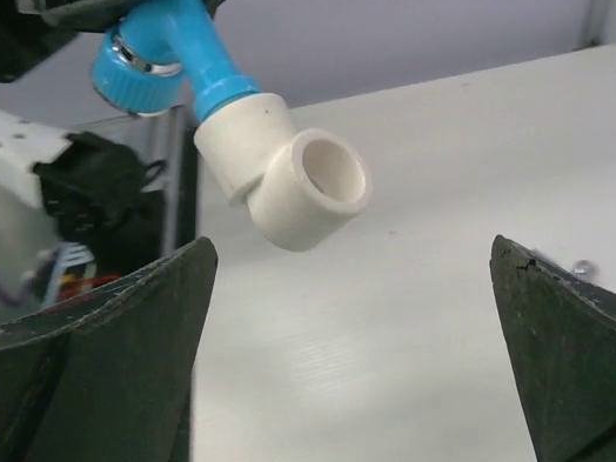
Operator: If you removed whichever of the white elbow fitting or the bright blue faucet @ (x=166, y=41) is further left in the image, which would remain?
Robot: The white elbow fitting.
Operator: If a detector's box slid from the bright blue faucet onto the white elbow fitting by mistake, did it slide right or left?
Robot: Right.
